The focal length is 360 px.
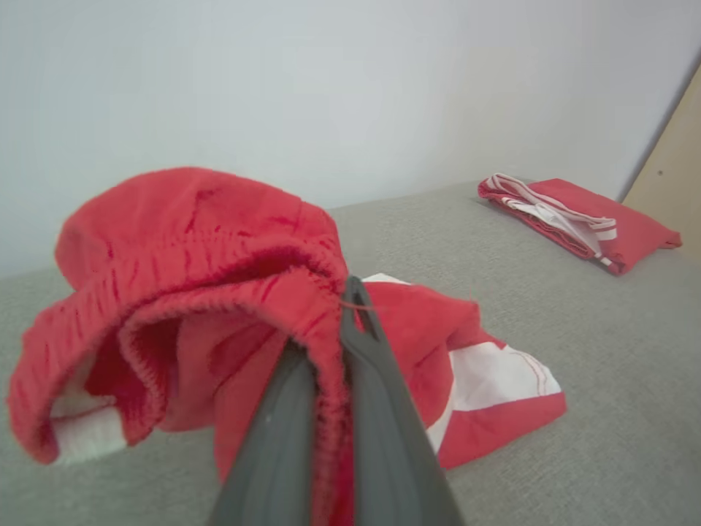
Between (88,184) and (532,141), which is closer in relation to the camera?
(88,184)

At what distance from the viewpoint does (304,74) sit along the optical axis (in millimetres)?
496

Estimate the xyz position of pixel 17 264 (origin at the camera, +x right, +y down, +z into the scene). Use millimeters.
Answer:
(-433, 1, 420)

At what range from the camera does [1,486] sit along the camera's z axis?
0.15m

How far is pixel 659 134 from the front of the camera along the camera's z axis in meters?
1.15

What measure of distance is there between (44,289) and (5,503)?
16.7 centimetres

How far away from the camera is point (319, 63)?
0.50m

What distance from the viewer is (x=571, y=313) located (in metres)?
0.31

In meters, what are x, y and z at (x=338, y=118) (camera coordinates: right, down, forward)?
(-0.019, -0.225, 0.559)

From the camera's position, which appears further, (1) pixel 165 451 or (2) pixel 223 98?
(2) pixel 223 98

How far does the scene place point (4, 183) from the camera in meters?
0.38

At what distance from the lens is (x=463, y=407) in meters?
0.21

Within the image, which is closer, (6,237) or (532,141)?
(6,237)

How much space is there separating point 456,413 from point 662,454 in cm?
14.5

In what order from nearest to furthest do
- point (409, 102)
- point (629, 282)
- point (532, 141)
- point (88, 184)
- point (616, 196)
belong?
point (629, 282) < point (88, 184) < point (409, 102) < point (532, 141) < point (616, 196)

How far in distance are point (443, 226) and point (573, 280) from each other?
142mm

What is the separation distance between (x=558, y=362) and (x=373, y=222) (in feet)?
0.74

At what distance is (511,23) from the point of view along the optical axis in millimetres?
631

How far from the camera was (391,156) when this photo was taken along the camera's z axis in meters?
0.65

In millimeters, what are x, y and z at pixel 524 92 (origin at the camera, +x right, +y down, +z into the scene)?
(353, -346, 739)

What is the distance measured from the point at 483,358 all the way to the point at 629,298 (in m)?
0.22

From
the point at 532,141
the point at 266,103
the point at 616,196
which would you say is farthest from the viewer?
the point at 616,196

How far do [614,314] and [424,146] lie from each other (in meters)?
0.46
